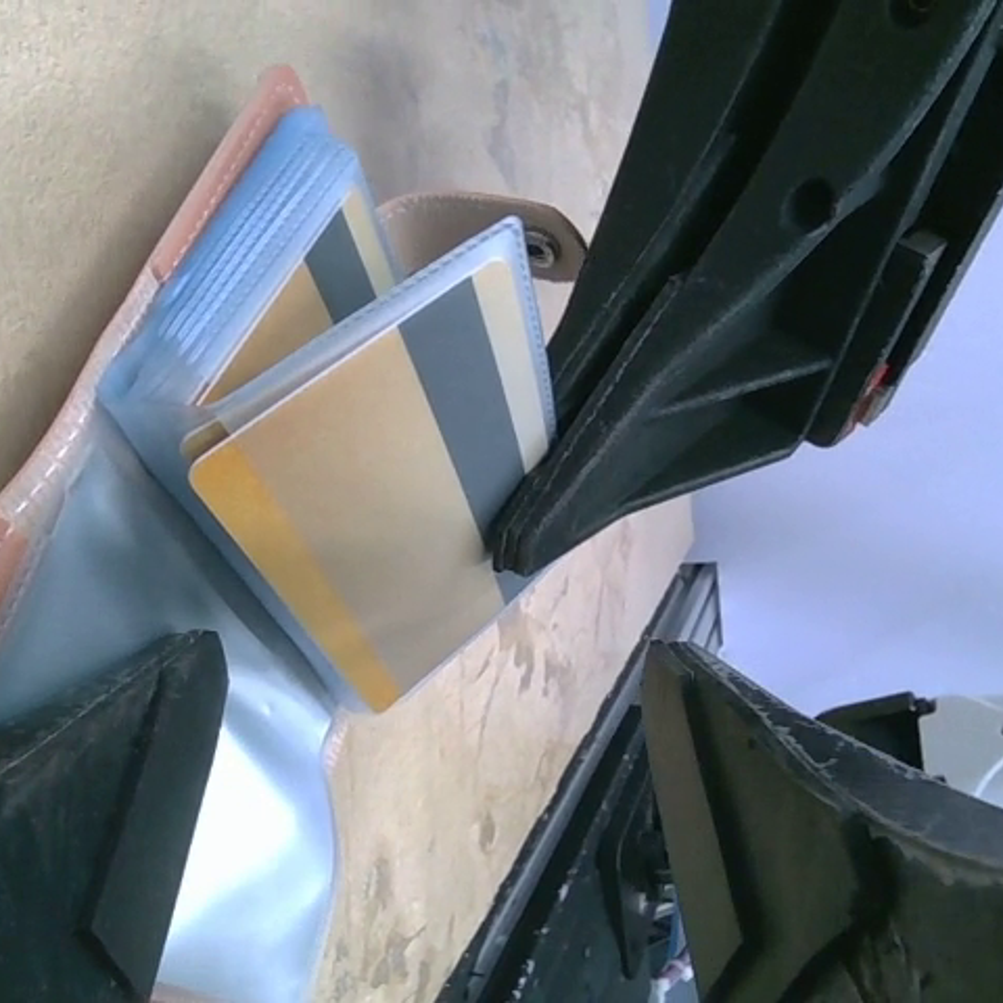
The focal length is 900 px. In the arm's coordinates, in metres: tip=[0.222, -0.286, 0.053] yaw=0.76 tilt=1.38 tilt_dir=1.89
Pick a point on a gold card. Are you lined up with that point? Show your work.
Gold card: at (360, 525)
Going straight down, the gripper lands at: (320, 658)
Gap right in the picture ≈ -0.011 m (as if seen from straight overhead; perspective puts the point's pixel right of the landing spot)
Gap up in the picture ≈ 0.020 m
Picture right, in the arm's axes = (cos(yaw), sin(yaw)) = (cos(0.76), sin(0.76)) = (0.725, 0.689)
Picture up, in the arm's axes = (-sin(yaw), cos(yaw)) = (-0.689, 0.725)
Move = gap right × picture right + gap up × picture up = -0.011 × (0.725, 0.689) + 0.020 × (-0.689, 0.725) = (-0.022, 0.007) m
New position = tip + move = (0.222, -0.286) + (-0.022, 0.007) = (0.200, -0.279) m
Length of the move = √((-0.022)² + 0.007²) = 0.023 m
Lined up (within 0.02 m)? 0.023 ≥ 0.02, so no
